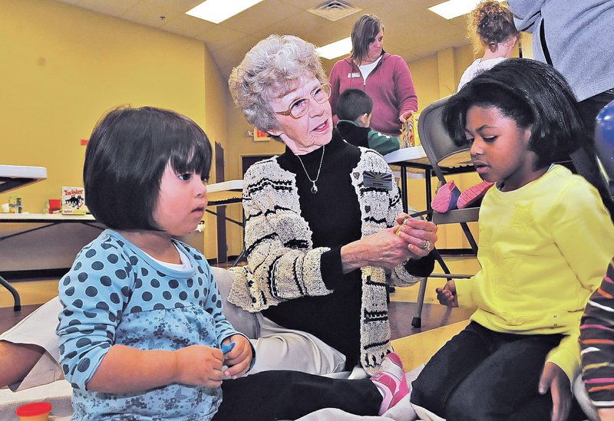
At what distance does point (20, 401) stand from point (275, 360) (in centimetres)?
64

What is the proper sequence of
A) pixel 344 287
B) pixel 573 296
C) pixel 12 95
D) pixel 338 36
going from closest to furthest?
pixel 573 296 → pixel 344 287 → pixel 12 95 → pixel 338 36

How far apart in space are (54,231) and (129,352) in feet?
20.3

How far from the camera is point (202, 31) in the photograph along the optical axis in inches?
270

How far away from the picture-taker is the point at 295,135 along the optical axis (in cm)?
137

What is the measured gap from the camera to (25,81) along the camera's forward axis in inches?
230

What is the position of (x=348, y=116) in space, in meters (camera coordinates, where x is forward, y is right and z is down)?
(2.57, 0.21, -0.48)

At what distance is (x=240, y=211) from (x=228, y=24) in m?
3.30

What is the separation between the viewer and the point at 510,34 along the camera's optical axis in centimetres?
203

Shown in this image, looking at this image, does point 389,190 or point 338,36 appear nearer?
point 389,190

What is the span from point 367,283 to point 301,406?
0.35 metres

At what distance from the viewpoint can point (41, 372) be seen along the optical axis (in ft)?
3.63

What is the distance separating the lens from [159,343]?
83 cm

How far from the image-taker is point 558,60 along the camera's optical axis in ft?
3.67

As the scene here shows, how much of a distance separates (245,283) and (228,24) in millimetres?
5951

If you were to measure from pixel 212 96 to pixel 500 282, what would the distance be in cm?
731

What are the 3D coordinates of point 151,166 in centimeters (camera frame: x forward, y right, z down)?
(81, -25, -7)

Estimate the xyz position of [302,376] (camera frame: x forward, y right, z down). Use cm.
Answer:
(110, -1, 36)

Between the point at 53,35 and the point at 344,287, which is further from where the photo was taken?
the point at 53,35

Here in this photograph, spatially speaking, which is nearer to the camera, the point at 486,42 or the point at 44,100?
the point at 486,42

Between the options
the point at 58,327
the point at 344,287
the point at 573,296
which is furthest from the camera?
the point at 344,287

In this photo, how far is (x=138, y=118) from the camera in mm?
839

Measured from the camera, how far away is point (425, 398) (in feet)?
3.45
